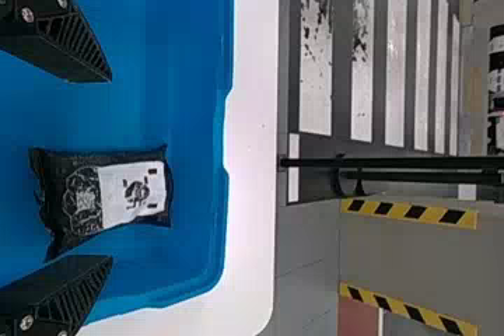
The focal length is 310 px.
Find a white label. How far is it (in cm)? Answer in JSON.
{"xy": [132, 185], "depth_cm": 27.3}
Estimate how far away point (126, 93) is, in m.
0.31
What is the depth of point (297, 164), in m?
1.65
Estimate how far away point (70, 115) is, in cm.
27.5
